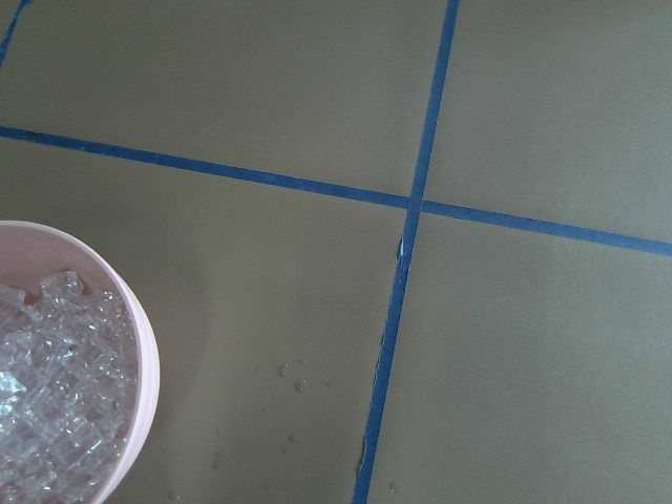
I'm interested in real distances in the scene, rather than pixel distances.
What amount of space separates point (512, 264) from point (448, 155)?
10.1cm

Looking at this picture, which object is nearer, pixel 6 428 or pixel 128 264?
pixel 6 428

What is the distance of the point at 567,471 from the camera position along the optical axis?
1.097ft

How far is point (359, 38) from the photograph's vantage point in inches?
17.02

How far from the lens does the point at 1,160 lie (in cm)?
42.3

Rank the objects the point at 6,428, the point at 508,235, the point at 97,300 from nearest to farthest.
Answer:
the point at 6,428, the point at 97,300, the point at 508,235

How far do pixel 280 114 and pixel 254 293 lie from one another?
0.512 ft

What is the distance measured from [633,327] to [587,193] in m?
0.107

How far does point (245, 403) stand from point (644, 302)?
12.01 inches

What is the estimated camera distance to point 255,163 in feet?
1.338

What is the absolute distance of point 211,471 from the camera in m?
0.348

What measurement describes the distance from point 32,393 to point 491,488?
1.030 feet

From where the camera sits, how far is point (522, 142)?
39.8cm

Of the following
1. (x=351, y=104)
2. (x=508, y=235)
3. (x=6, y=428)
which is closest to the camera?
(x=6, y=428)

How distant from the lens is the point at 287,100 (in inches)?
16.57

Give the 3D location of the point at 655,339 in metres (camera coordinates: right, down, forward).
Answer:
(0.232, 0.065, 0.353)

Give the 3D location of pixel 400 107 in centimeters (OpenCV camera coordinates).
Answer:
(5.4, -12.1, 41.2)

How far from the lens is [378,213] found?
0.390 metres

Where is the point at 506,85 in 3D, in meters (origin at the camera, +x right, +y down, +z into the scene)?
(0.144, -0.140, 0.412)

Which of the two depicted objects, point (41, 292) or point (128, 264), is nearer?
point (41, 292)

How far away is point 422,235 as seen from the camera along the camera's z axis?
1.257ft

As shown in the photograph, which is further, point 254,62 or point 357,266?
point 254,62

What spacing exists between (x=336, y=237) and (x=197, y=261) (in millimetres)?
113
